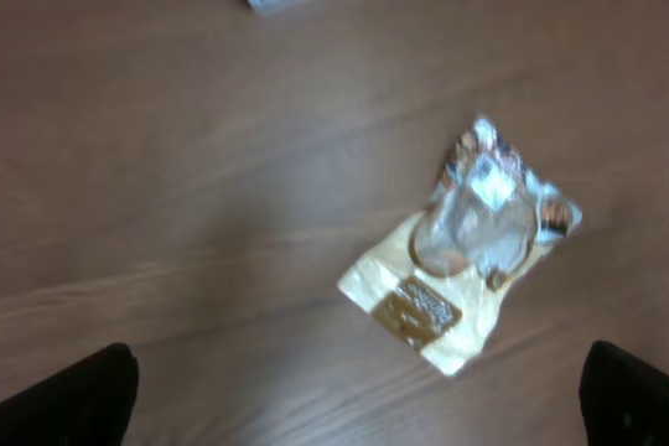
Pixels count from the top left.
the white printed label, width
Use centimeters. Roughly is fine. Probably around 5 centimetres.
